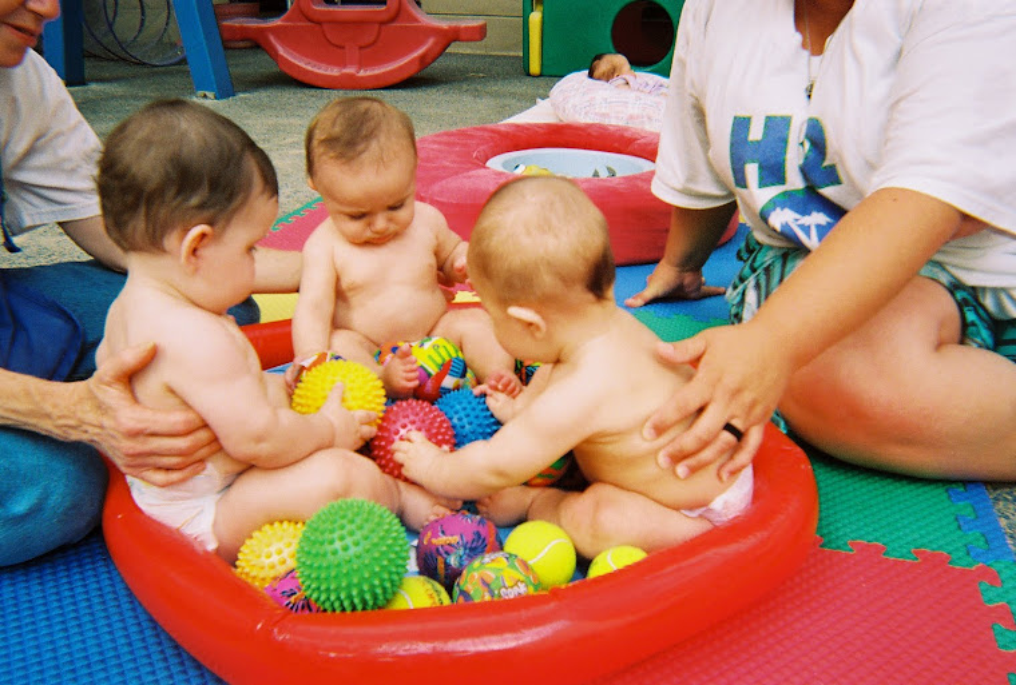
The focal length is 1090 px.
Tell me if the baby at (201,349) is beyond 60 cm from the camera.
Yes.
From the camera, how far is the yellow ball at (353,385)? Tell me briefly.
The yellow ball at (353,385) sits about 117.2 cm away.
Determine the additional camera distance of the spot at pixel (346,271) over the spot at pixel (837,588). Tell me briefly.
Close to 29.9 cm.
